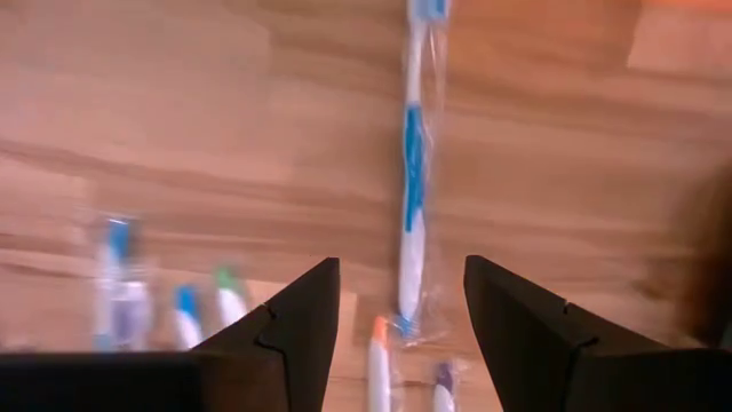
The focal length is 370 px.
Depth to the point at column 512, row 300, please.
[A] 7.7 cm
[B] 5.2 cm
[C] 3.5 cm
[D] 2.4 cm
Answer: A
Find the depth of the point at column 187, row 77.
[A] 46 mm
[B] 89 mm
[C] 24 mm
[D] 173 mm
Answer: D
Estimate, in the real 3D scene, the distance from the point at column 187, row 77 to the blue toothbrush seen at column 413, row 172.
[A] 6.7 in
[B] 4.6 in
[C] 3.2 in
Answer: B
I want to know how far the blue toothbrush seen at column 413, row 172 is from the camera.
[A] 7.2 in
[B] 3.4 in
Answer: A
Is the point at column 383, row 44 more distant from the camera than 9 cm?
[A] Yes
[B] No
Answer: A
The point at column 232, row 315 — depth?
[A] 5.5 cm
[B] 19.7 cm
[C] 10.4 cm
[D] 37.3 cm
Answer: B
